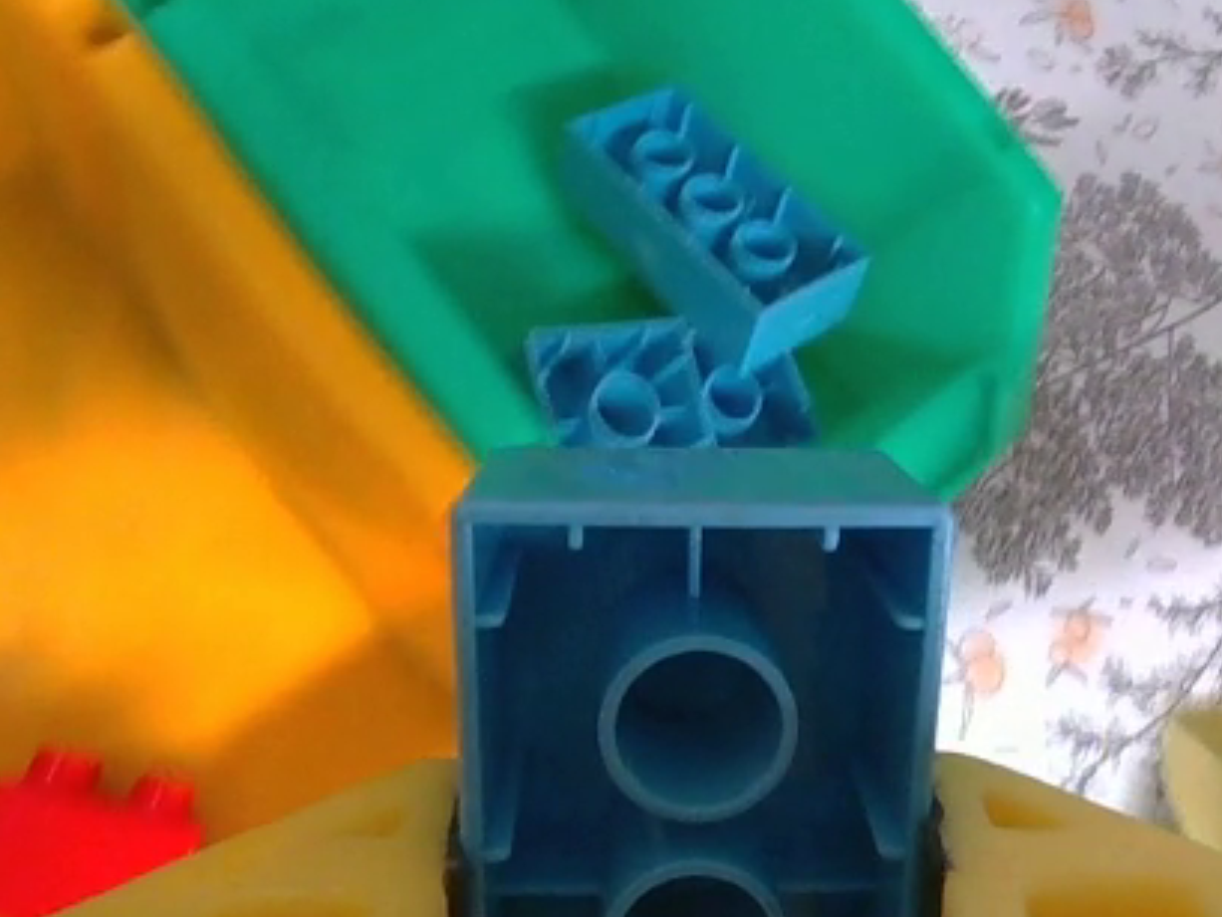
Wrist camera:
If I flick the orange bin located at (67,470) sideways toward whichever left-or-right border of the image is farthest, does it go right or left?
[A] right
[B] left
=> [A]
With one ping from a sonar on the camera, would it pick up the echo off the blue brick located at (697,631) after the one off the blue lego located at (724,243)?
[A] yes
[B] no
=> [B]
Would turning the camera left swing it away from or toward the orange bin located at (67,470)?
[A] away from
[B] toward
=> [B]
